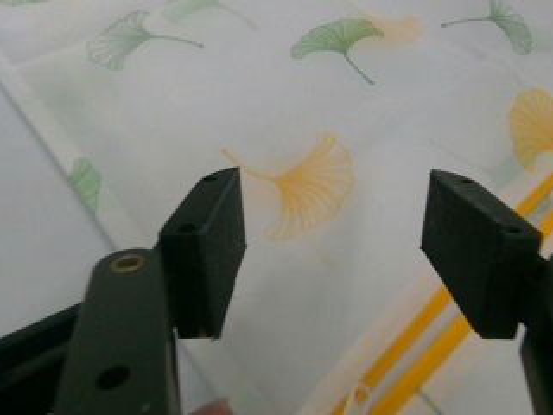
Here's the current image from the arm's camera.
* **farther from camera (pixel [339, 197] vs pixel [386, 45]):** pixel [386, 45]
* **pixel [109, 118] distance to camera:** 0.19 metres
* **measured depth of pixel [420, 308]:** 0.14 metres
